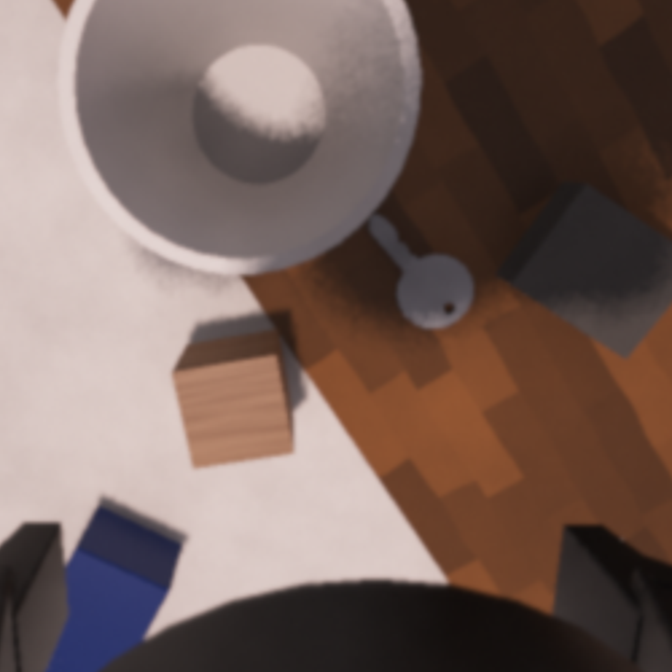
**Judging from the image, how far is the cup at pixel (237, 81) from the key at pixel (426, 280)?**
8.7 cm.

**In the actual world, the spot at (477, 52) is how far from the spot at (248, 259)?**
12.6 cm.

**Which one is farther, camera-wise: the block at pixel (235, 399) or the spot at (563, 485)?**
The spot at (563, 485).

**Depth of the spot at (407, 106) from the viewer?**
13.3 cm.

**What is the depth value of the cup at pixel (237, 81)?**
21.6 cm.

